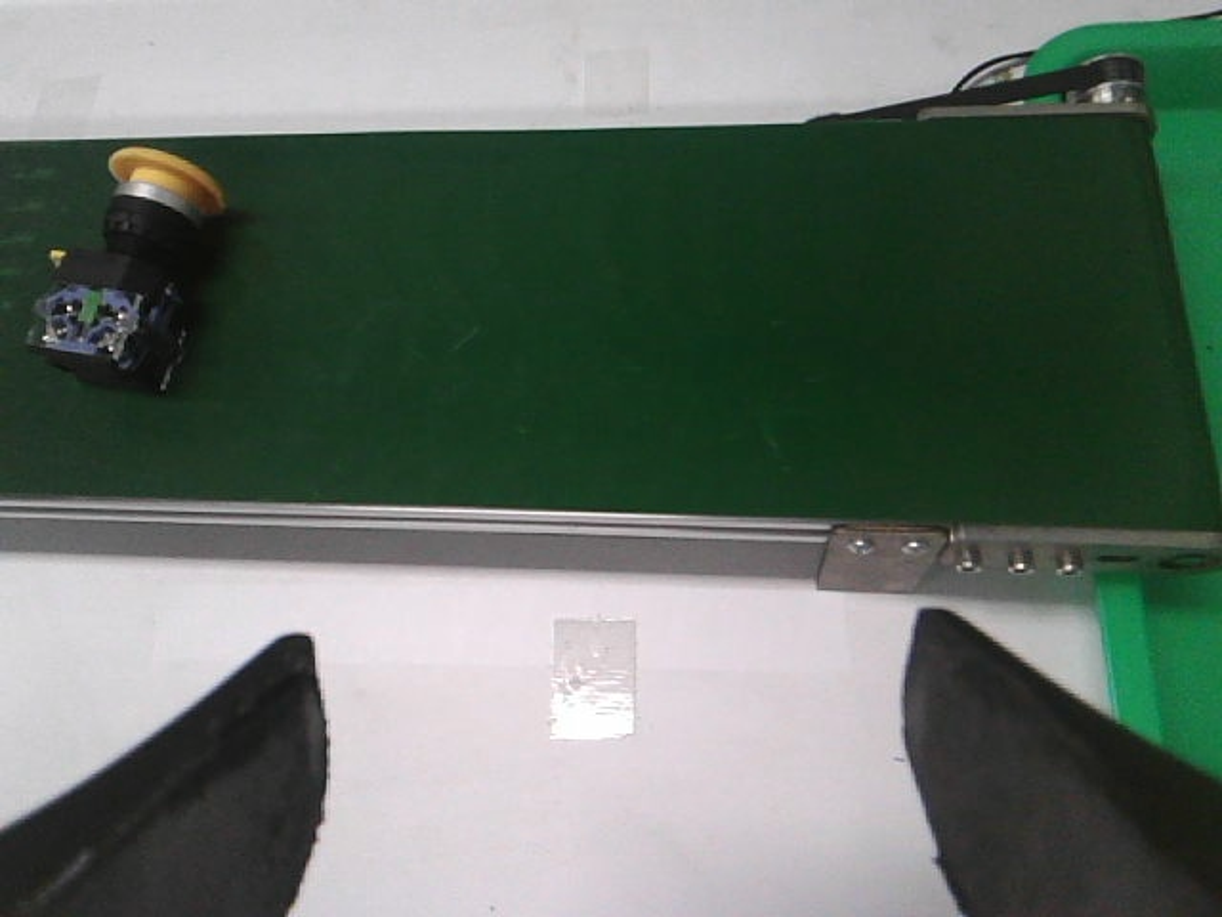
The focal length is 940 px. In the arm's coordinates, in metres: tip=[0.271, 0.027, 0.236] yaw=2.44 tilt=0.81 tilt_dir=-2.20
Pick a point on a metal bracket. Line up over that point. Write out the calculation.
Metal bracket: pixel (867, 558)
Spot straight below the gripper: (676, 820)
Error right in the image ≈ 0.065 m
Error up in the image ≈ 0.072 m
Image right, in the arm's axes = (cos(yaw), sin(yaw)) = (cos(2.44), sin(2.44)) = (-0.764, 0.645)
Image up, in the arm's axes = (-sin(yaw), cos(yaw)) = (-0.645, -0.764)
Move = error right * image right + error up * image up = 0.065 * (-0.764, 0.645) + 0.072 * (-0.645, -0.764) = (-0.096, -0.013) m
Target = tip + move = (0.271, 0.027) + (-0.096, -0.013) = (0.175, 0.014) m
Length of the move = sqrt((-0.096)^2 + (-0.013)^2) = 0.097 m
Already lined up (within 0.02 m)? 0.097 >= 0.02, so no
